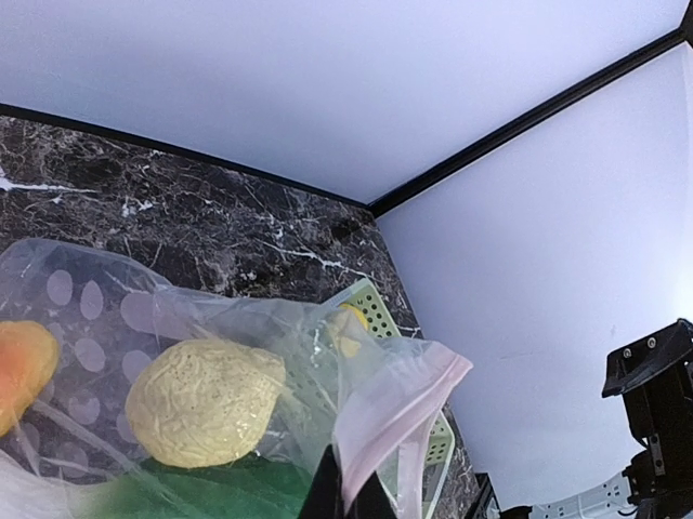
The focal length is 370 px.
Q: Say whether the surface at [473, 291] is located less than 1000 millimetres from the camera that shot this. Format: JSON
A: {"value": true}
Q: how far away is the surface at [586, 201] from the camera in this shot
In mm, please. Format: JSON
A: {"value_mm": 676}
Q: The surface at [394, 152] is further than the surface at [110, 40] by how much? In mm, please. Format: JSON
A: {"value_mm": 451}
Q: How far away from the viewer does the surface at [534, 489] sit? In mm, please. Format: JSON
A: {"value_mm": 682}
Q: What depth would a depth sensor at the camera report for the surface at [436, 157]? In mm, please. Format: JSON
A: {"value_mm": 813}
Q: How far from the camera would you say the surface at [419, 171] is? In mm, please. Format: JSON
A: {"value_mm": 854}
